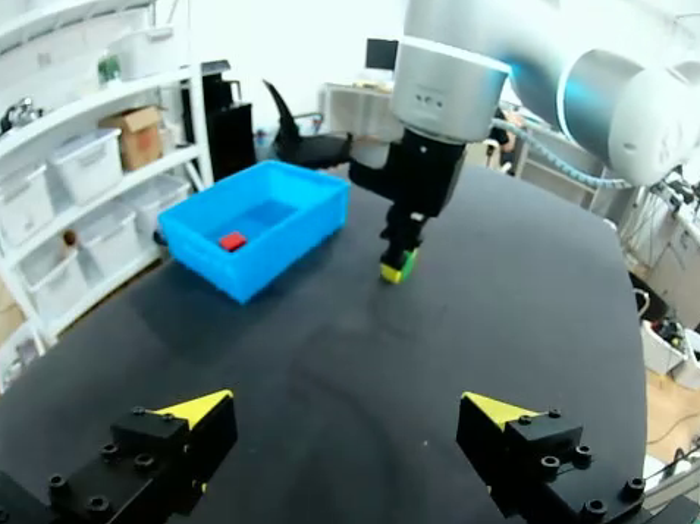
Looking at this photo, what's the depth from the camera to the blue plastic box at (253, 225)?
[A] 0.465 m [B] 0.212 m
A
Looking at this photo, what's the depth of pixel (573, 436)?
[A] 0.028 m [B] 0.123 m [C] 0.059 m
C
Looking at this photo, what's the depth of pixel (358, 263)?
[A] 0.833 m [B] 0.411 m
B
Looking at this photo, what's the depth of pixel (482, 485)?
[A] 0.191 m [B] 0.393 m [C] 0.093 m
A
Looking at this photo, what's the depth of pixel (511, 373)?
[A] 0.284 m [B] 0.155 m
A
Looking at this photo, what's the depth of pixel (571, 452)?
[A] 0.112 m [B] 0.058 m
B
